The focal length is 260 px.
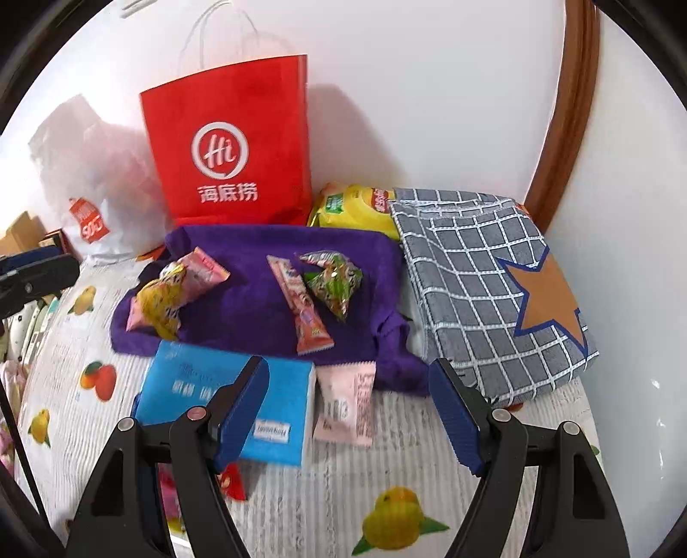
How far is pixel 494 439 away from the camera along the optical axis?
0.06 metres

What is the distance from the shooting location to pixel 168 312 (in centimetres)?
23.0

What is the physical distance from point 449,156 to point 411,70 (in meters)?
0.17

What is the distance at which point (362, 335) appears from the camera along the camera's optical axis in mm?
282

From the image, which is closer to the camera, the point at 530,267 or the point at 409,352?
the point at 409,352

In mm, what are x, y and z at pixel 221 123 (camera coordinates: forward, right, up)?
(247, -156, 206)

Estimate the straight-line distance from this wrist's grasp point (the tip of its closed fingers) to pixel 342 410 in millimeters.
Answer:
103

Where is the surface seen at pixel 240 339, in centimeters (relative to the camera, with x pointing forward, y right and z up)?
(27.2, -12.1, -5.2)

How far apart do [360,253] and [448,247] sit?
12.6 centimetres

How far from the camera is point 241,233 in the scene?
36.0cm

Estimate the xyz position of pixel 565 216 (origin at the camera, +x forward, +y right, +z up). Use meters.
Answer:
(0.387, 0.438, 0.154)

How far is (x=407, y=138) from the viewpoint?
1.280 ft

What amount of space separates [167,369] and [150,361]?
10.0 cm

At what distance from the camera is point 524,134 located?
360mm

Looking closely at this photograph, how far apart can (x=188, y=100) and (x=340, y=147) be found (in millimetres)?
261

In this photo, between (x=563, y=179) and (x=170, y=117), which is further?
(x=563, y=179)

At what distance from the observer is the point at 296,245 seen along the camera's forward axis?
0.37m

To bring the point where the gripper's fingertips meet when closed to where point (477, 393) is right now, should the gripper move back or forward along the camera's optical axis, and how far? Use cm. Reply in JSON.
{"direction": "back", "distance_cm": 4.8}

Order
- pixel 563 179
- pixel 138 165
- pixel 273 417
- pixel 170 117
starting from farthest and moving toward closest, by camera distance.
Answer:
1. pixel 563 179
2. pixel 138 165
3. pixel 170 117
4. pixel 273 417

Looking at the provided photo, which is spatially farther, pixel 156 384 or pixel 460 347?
pixel 460 347

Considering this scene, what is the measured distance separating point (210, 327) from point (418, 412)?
24.8 cm

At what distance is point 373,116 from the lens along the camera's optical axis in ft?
1.18

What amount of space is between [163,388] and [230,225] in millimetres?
260

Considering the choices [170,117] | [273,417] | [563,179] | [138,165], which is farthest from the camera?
[563,179]

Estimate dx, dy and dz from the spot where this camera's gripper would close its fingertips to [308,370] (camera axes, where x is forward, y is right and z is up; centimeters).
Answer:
(7.1, -3.3, -2.5)

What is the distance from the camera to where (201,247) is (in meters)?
0.36

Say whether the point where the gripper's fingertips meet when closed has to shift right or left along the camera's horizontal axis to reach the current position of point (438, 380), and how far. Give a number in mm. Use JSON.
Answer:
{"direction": "right", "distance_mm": 34}
